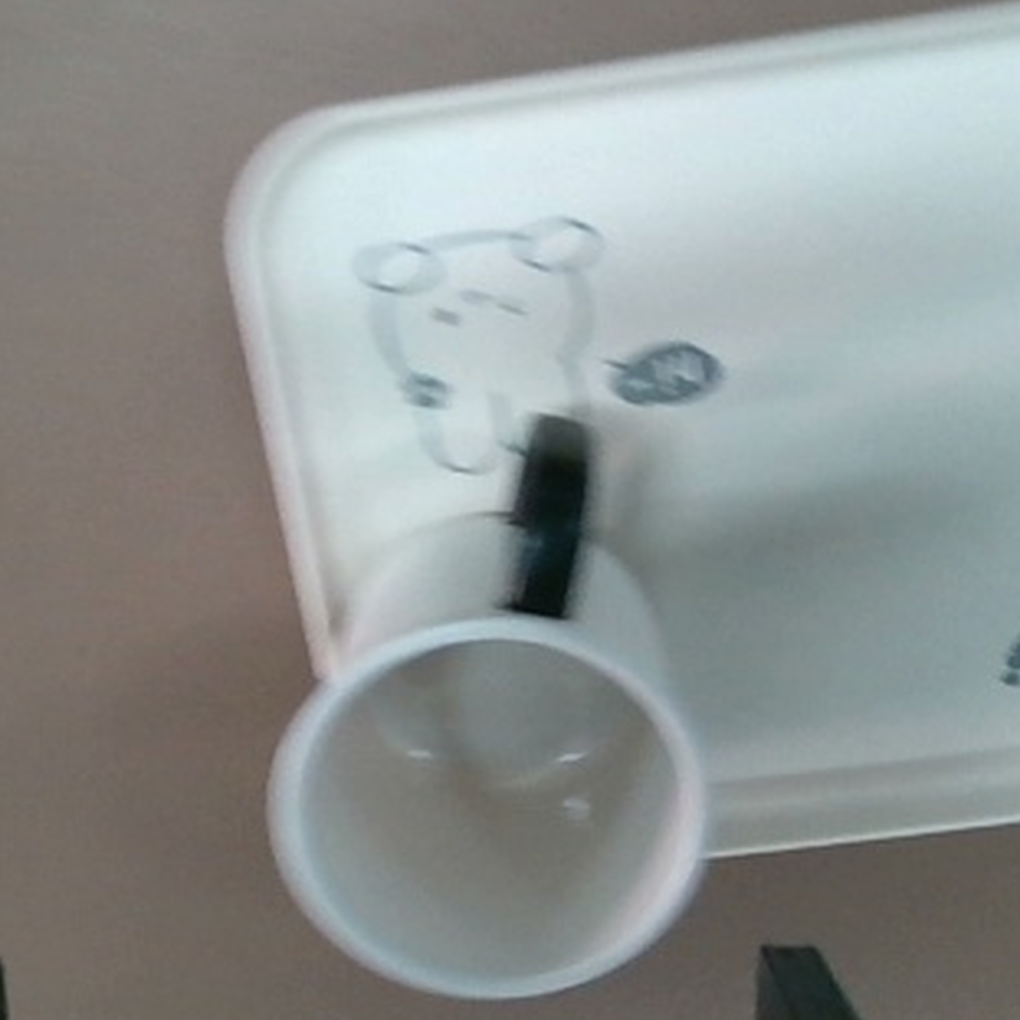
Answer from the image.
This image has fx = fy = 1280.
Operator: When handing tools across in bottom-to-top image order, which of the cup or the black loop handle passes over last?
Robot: the black loop handle
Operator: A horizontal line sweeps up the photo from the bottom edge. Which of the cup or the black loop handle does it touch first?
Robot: the cup
